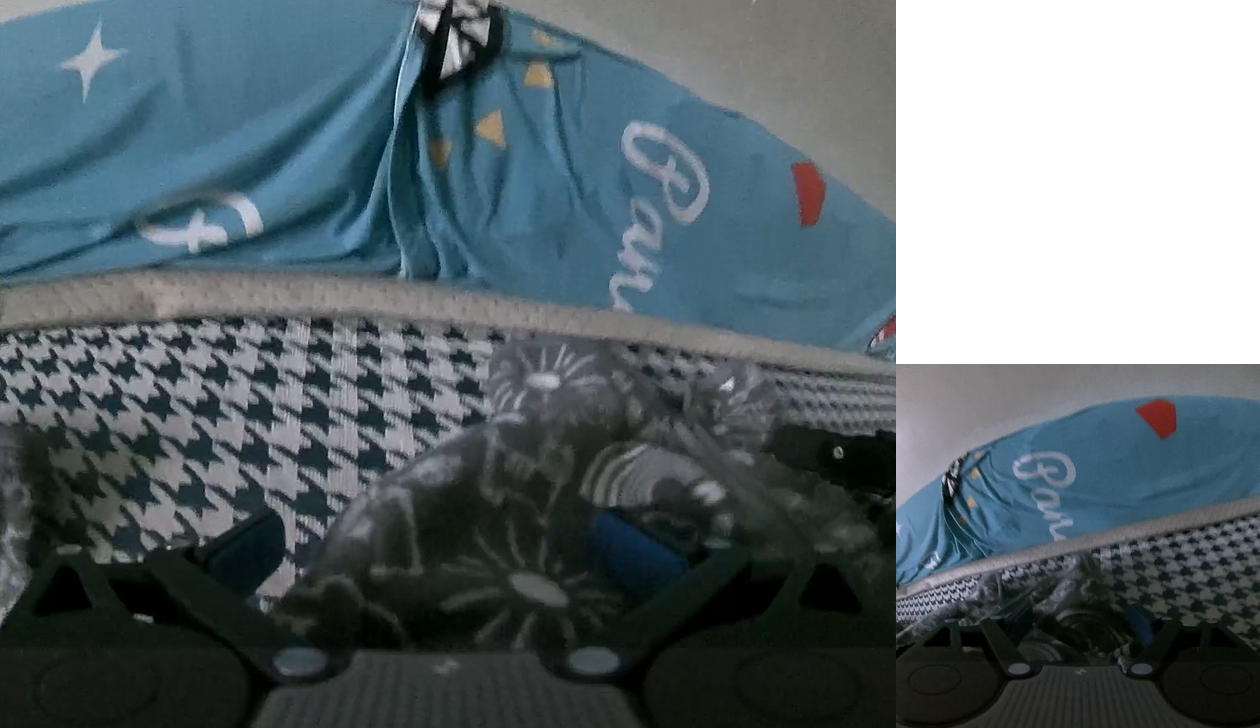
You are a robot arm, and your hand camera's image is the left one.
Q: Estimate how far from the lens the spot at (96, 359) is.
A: 203 millimeters
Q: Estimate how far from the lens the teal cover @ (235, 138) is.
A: 223 millimeters
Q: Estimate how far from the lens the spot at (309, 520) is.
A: 177 millimeters
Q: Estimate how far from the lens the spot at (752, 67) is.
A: 331 millimeters
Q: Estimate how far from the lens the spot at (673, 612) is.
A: 66 millimeters
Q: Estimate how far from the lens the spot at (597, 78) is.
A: 260 millimeters
